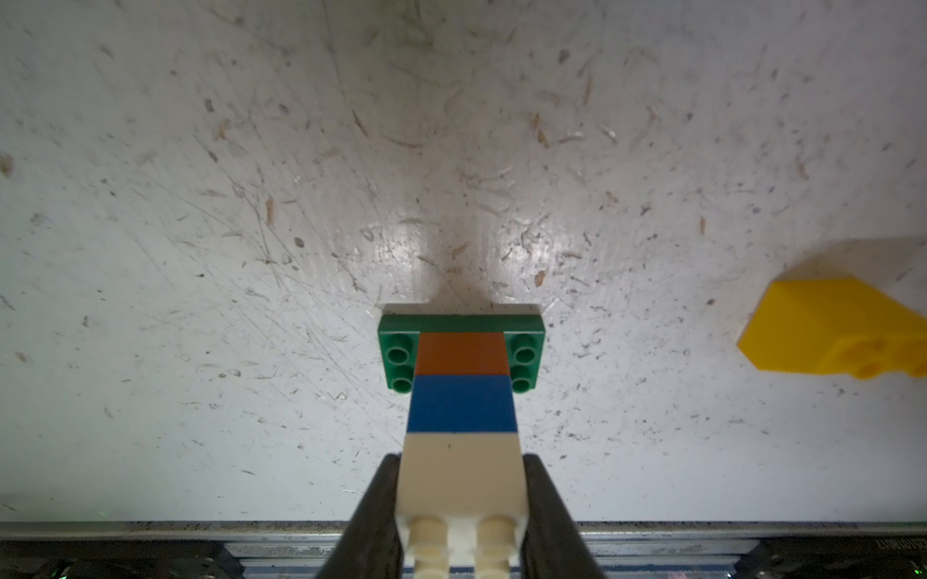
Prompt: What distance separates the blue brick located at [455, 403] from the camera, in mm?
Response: About 94 mm

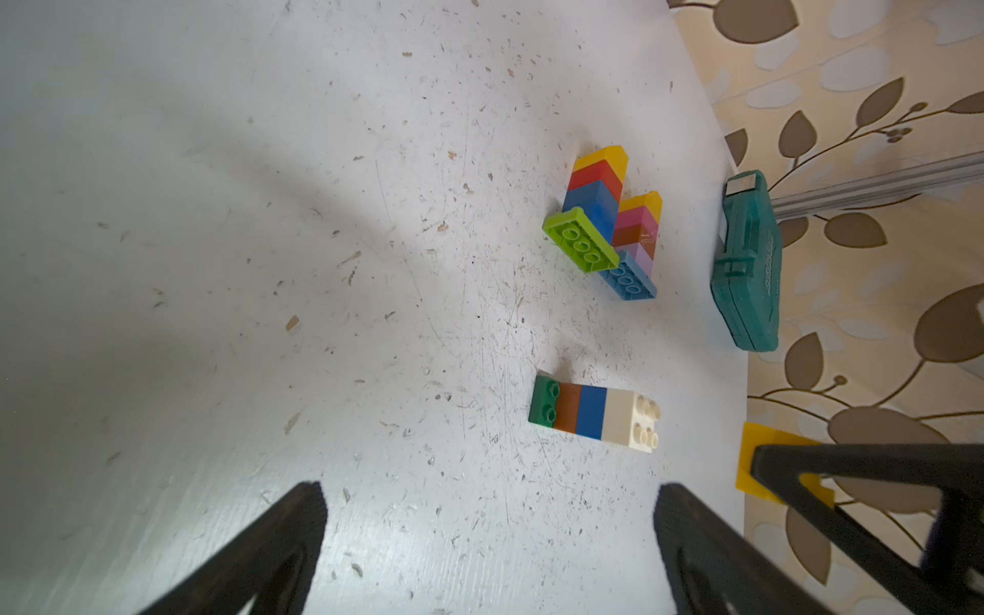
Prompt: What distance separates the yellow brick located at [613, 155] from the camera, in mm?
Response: About 282 mm

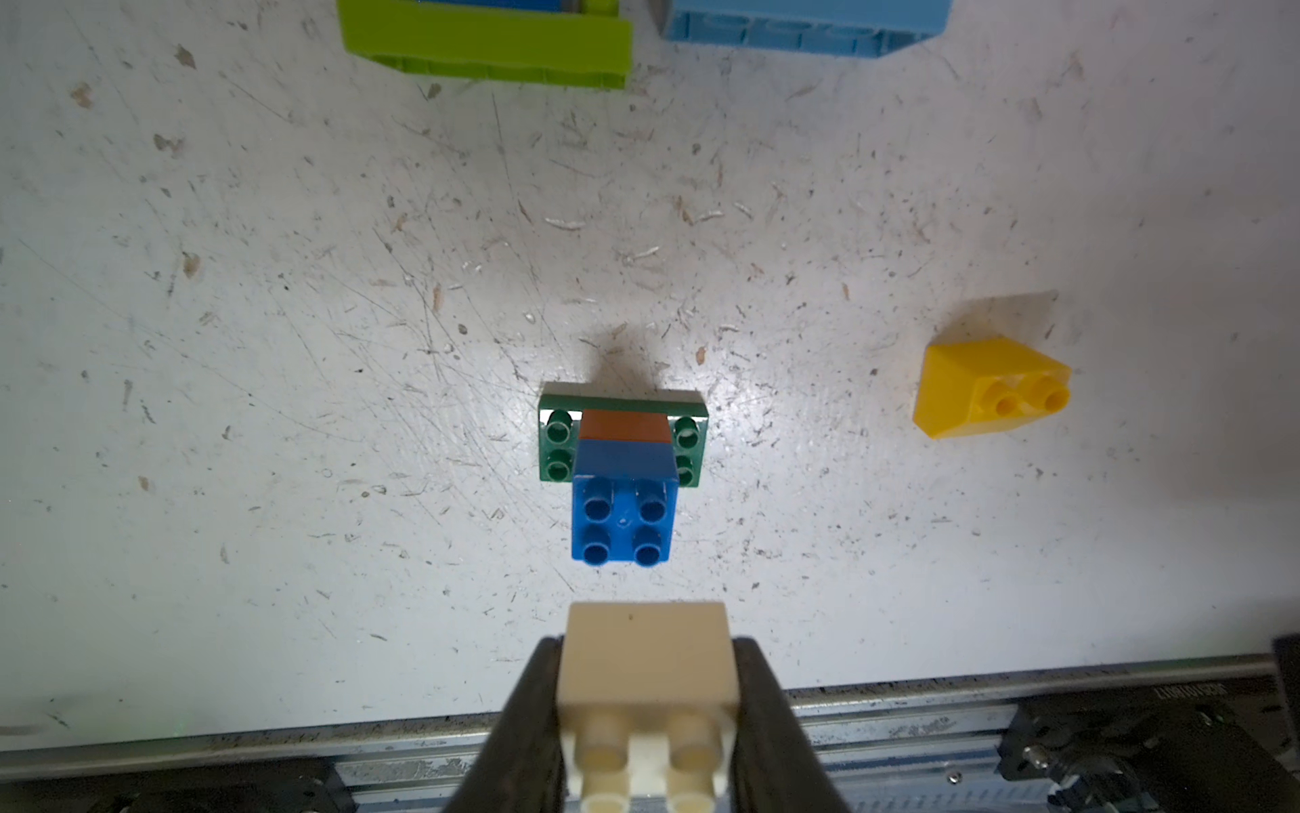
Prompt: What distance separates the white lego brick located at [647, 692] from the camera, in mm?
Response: About 76 mm

